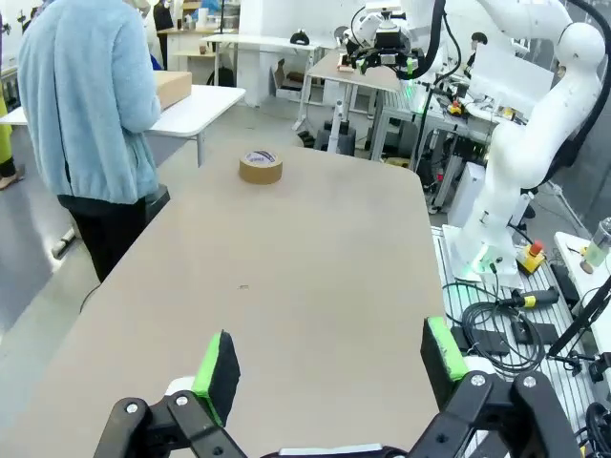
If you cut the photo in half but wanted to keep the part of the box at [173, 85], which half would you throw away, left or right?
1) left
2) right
2
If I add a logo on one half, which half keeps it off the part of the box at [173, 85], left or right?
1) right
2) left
1
